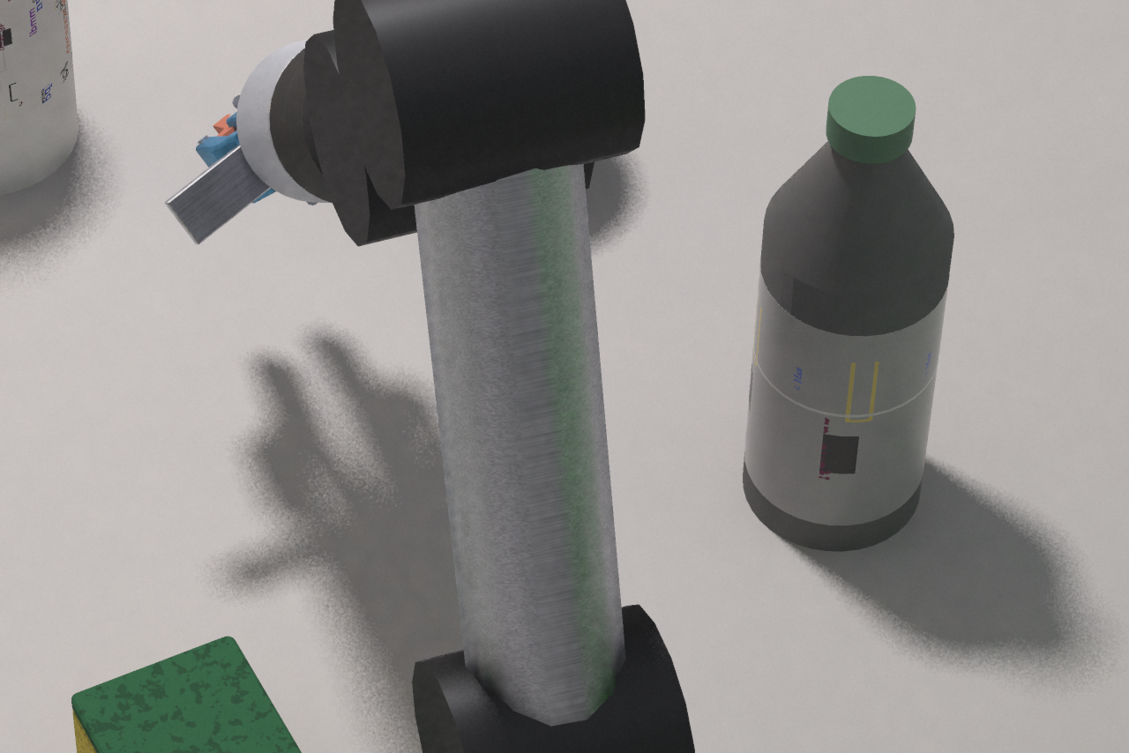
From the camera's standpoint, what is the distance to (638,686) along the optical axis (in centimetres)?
130.4

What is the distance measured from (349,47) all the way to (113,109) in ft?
1.661

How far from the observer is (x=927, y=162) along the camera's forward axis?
1684 mm

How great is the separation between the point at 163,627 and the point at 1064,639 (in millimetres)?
329

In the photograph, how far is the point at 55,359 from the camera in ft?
5.251

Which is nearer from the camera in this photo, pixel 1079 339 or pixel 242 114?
pixel 242 114

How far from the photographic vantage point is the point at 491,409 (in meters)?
1.236

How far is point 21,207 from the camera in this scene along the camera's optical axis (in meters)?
1.655

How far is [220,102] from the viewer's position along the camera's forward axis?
5.571ft

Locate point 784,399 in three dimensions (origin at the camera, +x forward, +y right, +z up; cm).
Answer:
(149.6, 7.9, -0.8)

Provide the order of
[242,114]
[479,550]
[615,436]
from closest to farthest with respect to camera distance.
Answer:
1. [479,550]
2. [242,114]
3. [615,436]

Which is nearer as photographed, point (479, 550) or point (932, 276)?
point (479, 550)

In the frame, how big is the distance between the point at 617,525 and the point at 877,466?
0.104 meters

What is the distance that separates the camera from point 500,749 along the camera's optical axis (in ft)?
4.234

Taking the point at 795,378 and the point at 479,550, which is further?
the point at 795,378

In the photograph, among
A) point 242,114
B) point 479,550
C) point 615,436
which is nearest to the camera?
point 479,550

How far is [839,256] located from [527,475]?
231 millimetres

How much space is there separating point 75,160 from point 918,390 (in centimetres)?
38.2

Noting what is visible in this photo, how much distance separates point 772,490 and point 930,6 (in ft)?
0.984

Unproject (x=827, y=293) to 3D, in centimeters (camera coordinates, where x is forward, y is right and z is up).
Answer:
(144.4, 9.2, 2.9)

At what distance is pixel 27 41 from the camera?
1609 millimetres

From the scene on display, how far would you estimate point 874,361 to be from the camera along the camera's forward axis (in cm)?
146.8

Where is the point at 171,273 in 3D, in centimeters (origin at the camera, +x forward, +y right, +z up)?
(163.3, -15.4, 4.0)
